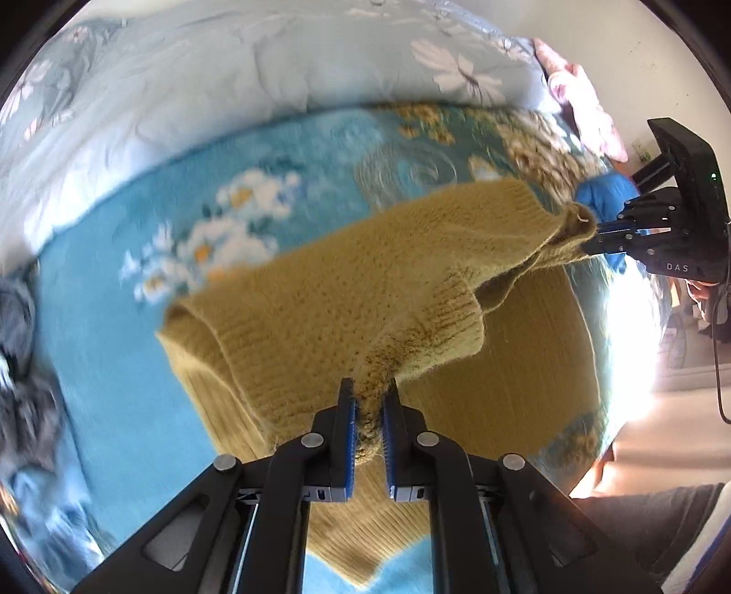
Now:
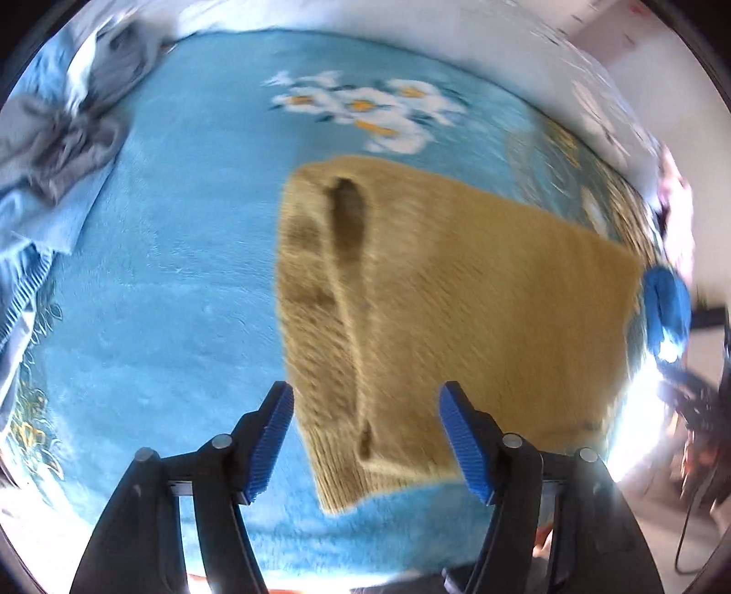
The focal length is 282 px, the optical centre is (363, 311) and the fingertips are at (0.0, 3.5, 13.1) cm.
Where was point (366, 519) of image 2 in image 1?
[395, 573]
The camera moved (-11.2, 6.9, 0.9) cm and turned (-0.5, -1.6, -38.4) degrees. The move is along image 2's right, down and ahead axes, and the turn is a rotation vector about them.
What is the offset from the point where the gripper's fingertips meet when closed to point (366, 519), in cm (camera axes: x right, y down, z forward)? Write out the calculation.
In image 1: (395, 573)
Lens distortion: too large to triangulate
Depth by eye ≈ 14.0 cm
Right of the camera ≈ 0.2 cm
Down from the camera ≈ 13.0 cm
Offset = (right, down, depth) − fingertips = (0.2, 13.0, 14.0) − (0.0, 3.5, 13.1) = (0.2, 9.5, 0.9) cm
Between the fingers? no
